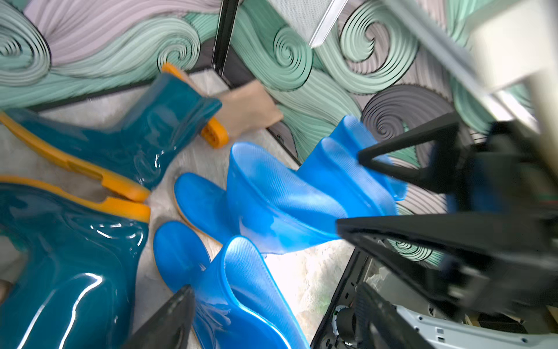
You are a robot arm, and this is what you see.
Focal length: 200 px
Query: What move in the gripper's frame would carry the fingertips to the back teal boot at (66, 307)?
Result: Left by 272 millimeters / down by 167 millimeters / forward by 94 millimeters.
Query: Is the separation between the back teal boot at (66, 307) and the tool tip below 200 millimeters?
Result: No.
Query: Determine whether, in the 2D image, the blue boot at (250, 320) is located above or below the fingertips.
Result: Below.
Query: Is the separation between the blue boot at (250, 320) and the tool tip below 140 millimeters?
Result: Yes.
